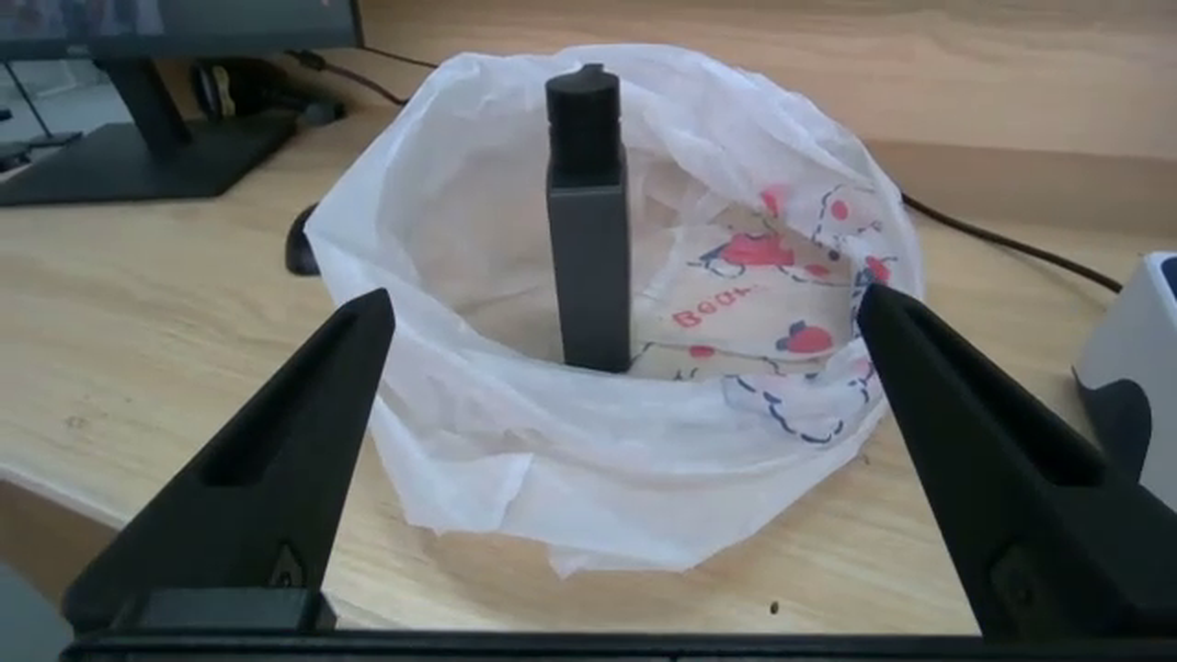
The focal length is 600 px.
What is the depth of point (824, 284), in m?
0.350
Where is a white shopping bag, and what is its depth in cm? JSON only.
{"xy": [550, 497], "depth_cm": 21.3}
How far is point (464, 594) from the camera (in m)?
0.221
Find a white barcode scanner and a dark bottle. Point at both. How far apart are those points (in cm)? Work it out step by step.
White barcode scanner: pixel (1131, 368), depth ≈ 23.0 cm
Dark bottle: pixel (589, 219), depth ≈ 25.0 cm
Offset in the image plane ≈ 21.8 cm
Depth offset = 25.0 − 23.0 = 2.0 cm
Total distance = √(offset in the image plane² + depth offset²) = √(21.8² + 2.0²) = 21.9 cm
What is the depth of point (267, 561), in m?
0.073
